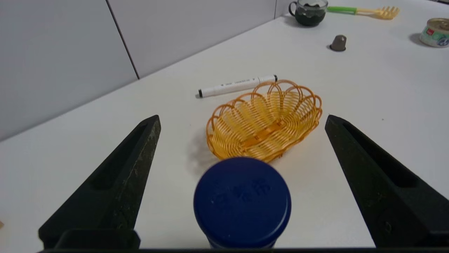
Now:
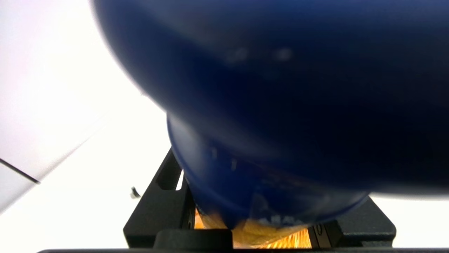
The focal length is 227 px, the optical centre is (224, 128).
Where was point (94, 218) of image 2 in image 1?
[171, 102]
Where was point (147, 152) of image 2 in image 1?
[211, 76]
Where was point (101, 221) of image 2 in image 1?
[175, 104]
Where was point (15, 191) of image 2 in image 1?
[127, 77]
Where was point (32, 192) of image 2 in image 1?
[135, 82]
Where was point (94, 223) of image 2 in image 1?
[171, 104]
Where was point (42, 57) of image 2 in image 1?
out of view
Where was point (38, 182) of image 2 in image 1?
[141, 78]
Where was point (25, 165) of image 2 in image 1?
[137, 62]
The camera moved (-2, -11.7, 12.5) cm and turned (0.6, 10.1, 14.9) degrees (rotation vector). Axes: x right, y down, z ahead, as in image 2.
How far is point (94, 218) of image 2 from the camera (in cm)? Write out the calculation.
Same point in image 1: (171, 102)
Lens distortion: small
With the camera's turn undone = (171, 102) rotated by (-0.6, -10.1, -14.9) degrees = (122, 124)
Parallax in y = 124 − 218 = -94 px
Pixels from centre = 124 − 128 = -4 px
Depth = (focal length × move down − pixels from centre × move ahead) ÷ parallax = (227 × (-11.7) − (-4) × 12.5) ÷ (-94) = (-2655.9 − (-50)) ÷ (-94) = -2605.9 ÷ (-94) = 27.7 cm
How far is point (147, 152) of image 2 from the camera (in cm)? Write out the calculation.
Same point in image 1: (211, 76)
Lens distortion: small
With the camera's turn undone = (211, 76) rotated by (-0.6, -10.1, -14.9) degrees = (157, 87)
Parallax in y = 87 − 152 = -65 px
Pixels from centre = 87 − 128 = -41 px
Depth = (focal length × move down − pixels from centre × move ahead) ÷ parallax = (227 × (-11.7) − (-41) × 12.5) ÷ (-65) = (-2655.9 − (-512.5)) ÷ (-65) = -2143.4 ÷ (-65) = 33.0 cm
